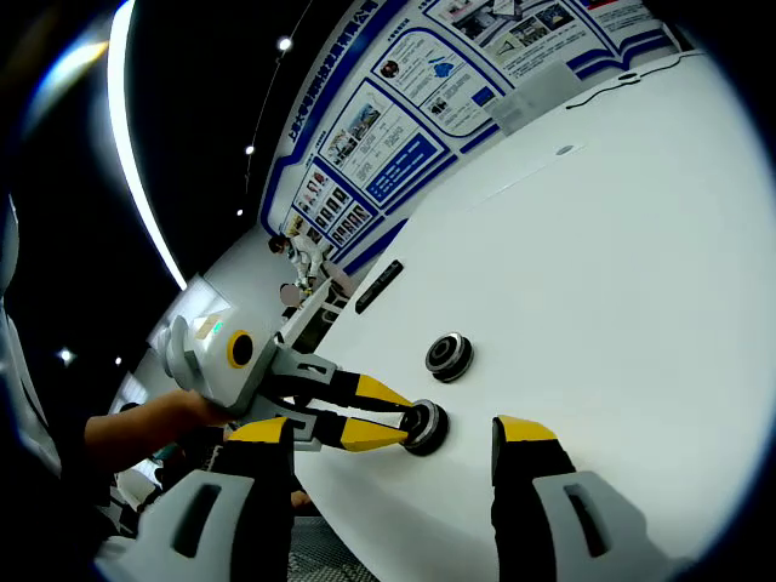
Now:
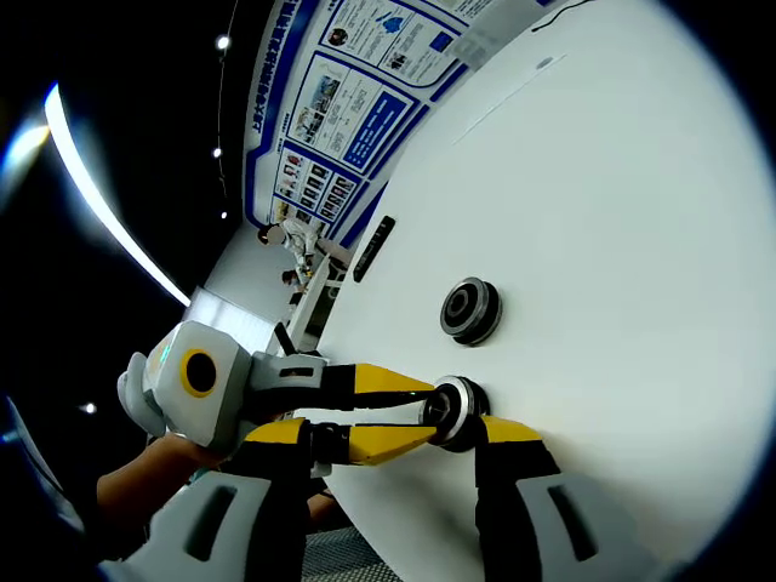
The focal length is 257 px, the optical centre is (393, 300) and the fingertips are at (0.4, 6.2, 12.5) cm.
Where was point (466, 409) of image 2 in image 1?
[431, 425]
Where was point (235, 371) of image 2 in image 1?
[264, 355]
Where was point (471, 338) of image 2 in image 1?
[444, 377]
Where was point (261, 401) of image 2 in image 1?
[276, 384]
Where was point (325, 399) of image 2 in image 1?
[328, 394]
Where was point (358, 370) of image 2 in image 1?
[361, 378]
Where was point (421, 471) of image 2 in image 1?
[384, 467]
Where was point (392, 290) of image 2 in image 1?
[389, 327]
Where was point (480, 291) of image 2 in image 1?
[459, 343]
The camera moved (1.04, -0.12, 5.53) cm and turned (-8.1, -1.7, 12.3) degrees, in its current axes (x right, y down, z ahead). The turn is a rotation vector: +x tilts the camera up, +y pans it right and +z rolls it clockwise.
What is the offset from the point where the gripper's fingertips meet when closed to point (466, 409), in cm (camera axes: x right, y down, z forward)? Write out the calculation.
Same point in image 1: (431, 425)
Lens distortion: small
With the camera's turn undone = (431, 425) rotated by (8.1, 1.7, -12.3) degrees = (457, 373)
Shift in y = 373 - 409 = -36 px
Pixels from centre = 373 - 300 = 73 px
Depth = (focal length * move down - pixels from centre * move ahead) / shift = (257 * (-0.12) - 73 * 5.53) / (-36) = (-30.84 - 403.69) / (-36) = -434.53 / (-36) = 12.1 cm
Right of the camera: about 3.8 cm
Down from the camera: about 5.6 cm
Offset = (right, down, depth) - fingertips = (3.8, 5.6, 12.1) - (0.4, 6.2, 12.5) = (3.4, -0.6, -0.4) cm
If I closed now, would that point be between the fingertips? maybe
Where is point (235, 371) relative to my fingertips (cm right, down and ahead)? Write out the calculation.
Same point in image 1: (264, 355)
Lens distortion: too large to triangulate
Depth by eye: about 13.5 cm
Right of the camera: about -9.9 cm
Down from the camera: about 4.4 cm
Offset = (right, down, depth) - fingertips = (-9.9, 4.4, 13.5) - (0.4, 6.2, 12.5) = (-10.3, -1.8, 1.0) cm
If I closed now, would that point be between the fingertips? no
